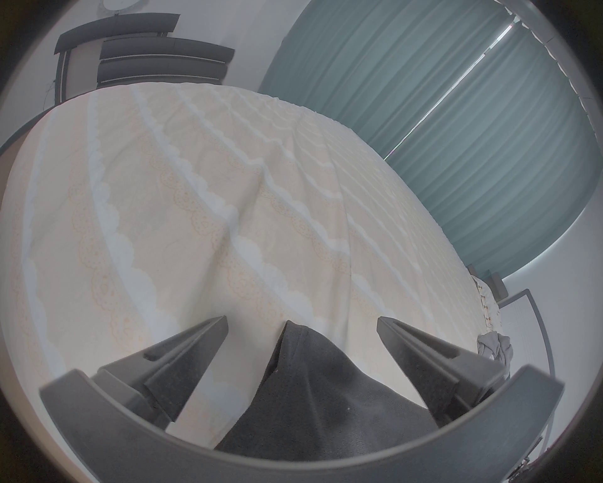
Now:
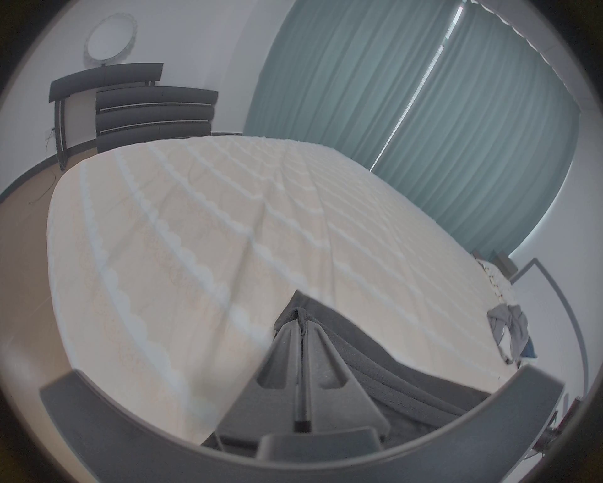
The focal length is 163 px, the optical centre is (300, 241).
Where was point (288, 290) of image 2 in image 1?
[280, 322]
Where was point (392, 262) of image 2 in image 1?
[409, 276]
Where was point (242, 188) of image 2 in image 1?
[236, 147]
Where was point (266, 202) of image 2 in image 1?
[266, 172]
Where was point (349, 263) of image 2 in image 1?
[368, 277]
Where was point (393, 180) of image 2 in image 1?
[405, 176]
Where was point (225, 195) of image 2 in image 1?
[209, 154]
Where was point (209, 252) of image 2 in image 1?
[156, 247]
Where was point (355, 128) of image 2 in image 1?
[377, 113]
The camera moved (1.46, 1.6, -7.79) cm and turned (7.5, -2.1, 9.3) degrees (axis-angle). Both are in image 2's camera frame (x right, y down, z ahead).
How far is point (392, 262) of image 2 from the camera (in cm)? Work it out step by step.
Match in image 1: (409, 276)
Lens distortion: too large to triangulate
Estimated depth ≈ 30.1 cm
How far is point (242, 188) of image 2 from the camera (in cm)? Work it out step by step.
Match in image 1: (236, 147)
Lens distortion: too large to triangulate
Estimated depth ≈ 26.5 cm
